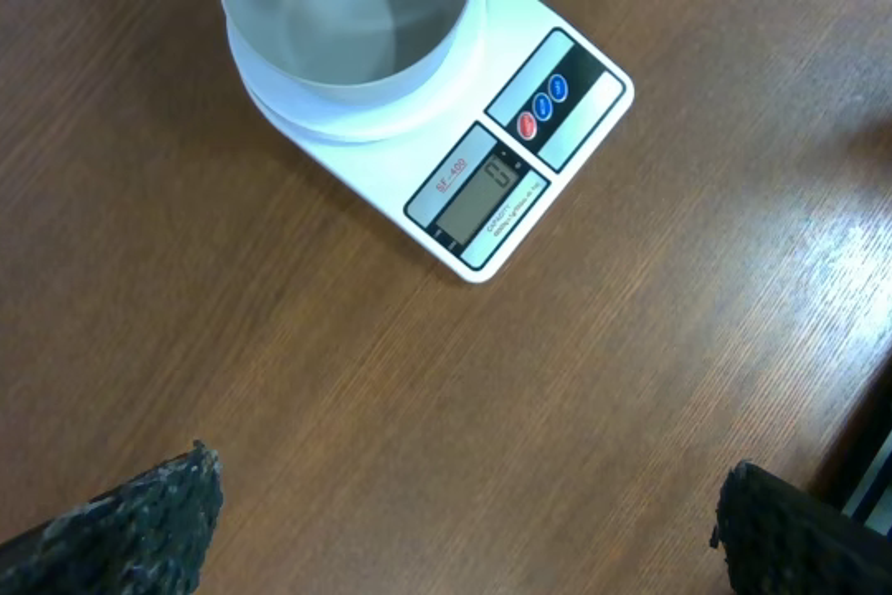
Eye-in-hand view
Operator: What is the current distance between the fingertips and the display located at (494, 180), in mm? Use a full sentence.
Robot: Measured from the fingertips, the display located at (494, 180) is 232 mm away.
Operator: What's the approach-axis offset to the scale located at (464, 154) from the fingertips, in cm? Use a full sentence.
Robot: The scale located at (464, 154) lies ahead of the gripper tips, along the gripper axis, by 23.6 cm.
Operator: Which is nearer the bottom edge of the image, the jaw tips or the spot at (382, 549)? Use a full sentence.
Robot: The spot at (382, 549) is closer to the bottom edge than the jaw tips.
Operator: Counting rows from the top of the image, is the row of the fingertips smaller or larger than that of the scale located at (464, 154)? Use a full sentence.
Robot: The row number is larger for the fingertips.
